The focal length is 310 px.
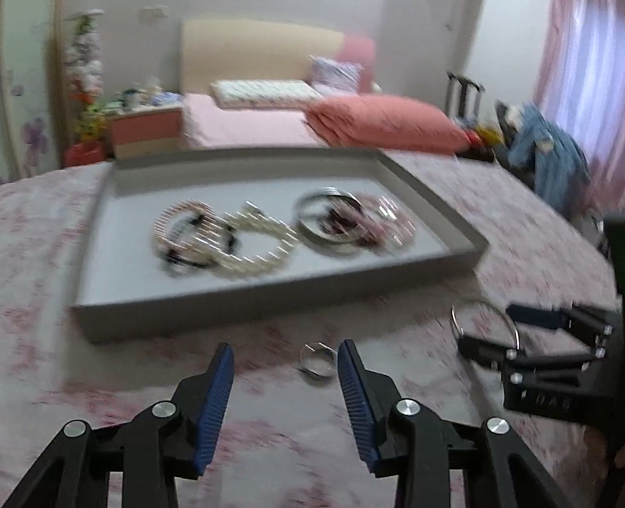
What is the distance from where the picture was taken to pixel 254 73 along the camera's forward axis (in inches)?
75.32

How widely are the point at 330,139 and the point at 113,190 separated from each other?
1.264m

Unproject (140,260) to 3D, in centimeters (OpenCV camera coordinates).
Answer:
(-13.0, 0.4, 21.0)

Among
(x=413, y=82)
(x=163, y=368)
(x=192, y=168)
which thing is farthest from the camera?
(x=413, y=82)

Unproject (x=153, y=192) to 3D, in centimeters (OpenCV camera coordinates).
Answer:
(-16.1, -6.6, 28.5)

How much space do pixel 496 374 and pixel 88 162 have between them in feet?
6.767

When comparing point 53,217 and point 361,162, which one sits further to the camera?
point 361,162

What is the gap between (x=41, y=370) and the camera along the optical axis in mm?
122

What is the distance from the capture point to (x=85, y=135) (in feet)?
4.962

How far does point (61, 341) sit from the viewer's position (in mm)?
142

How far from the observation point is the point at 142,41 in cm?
148.2

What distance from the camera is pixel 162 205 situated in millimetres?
269

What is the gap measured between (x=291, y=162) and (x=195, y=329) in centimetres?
24.1

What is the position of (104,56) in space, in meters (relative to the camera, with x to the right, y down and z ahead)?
(-1.342, -1.364, 1.405)

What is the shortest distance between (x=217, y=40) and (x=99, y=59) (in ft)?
2.635

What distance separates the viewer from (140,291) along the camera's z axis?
0.187 metres

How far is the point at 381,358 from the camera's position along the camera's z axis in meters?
0.184

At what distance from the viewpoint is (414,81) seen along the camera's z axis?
251.9 cm

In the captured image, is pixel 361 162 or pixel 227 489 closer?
pixel 227 489

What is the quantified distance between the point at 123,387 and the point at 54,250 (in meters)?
0.157

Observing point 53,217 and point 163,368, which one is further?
point 53,217

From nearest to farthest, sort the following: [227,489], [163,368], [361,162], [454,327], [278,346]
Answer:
[227,489] → [163,368] → [278,346] → [454,327] → [361,162]

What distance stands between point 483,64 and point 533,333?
126.91 inches
